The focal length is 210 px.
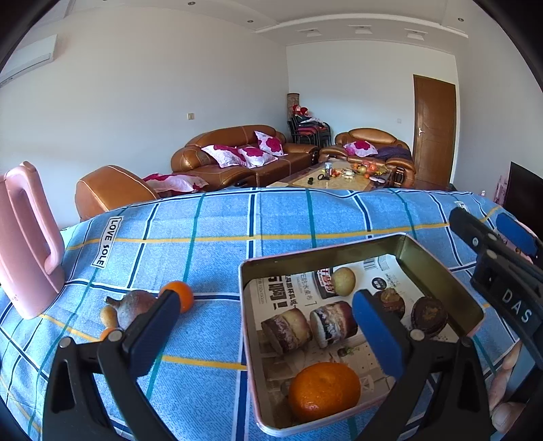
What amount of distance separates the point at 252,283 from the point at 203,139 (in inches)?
96.05

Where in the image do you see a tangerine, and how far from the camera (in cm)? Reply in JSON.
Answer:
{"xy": [323, 390], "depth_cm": 8.9}

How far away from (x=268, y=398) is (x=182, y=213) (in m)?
0.252

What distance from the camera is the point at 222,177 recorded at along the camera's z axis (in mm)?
1785

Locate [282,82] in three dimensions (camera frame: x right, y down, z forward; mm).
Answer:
(343, -3021, 3401)

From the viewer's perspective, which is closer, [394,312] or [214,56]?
[394,312]

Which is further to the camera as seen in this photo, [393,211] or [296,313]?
[393,211]

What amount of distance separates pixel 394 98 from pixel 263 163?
291.9cm

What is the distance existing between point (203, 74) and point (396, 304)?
9.963ft

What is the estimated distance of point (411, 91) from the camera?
2.399 m

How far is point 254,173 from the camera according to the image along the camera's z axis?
80.06 inches

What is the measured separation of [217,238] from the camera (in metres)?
0.259

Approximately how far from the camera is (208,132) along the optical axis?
7.604 ft

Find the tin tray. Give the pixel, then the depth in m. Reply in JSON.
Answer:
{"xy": [246, 326], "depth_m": 0.128}

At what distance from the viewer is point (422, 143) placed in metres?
2.768

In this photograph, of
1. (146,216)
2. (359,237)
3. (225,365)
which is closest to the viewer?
(225,365)

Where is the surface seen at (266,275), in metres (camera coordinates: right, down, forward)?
(0.001, 0.044, 0.207)

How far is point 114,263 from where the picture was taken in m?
0.234

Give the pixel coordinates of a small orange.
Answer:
(182,295)

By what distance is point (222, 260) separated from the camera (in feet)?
0.797
